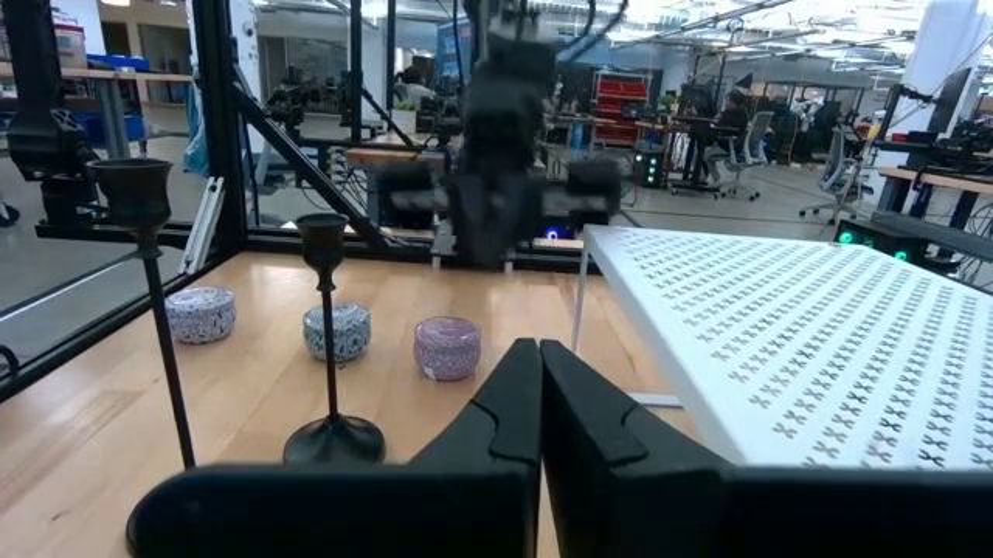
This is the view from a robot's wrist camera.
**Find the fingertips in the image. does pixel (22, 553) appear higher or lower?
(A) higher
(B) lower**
(B) lower

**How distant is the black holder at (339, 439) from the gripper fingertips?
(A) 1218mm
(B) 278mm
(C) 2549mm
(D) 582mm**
(B) 278mm

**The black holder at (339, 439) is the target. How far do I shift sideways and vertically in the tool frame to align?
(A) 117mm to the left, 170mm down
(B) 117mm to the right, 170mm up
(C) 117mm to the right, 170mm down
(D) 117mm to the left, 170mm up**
(A) 117mm to the left, 170mm down

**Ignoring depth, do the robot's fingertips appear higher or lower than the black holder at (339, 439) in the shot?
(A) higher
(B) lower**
(A) higher

